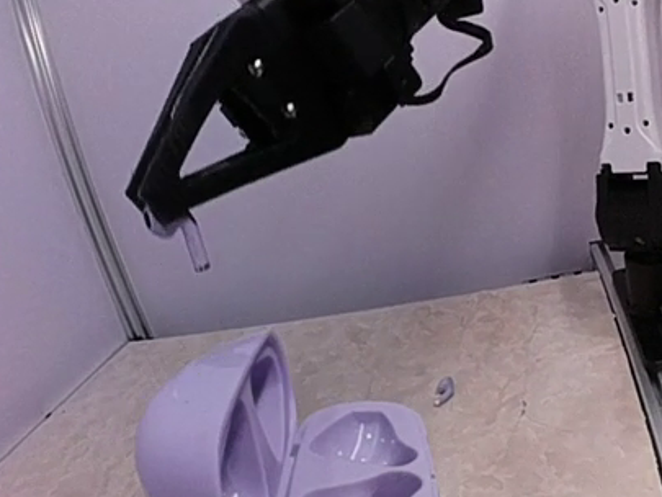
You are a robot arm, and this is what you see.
The nearer to the camera, of the spot at x=617, y=26 and the spot at x=357, y=347, is the spot at x=617, y=26.
The z-distance from the camera to the spot at x=528, y=151 is 27.4 inches.
Going straight from the spot at x=617, y=26 to the spot at x=571, y=41 covers 8.4 inches.
From the lens, the spot at x=324, y=447 is about 3.5 inches away.
The segment joining the spot at x=143, y=265 and the spot at x=584, y=64 has a length of 28.8 inches.
The spot at x=143, y=265 has a depth from the camera of 36.4 inches.
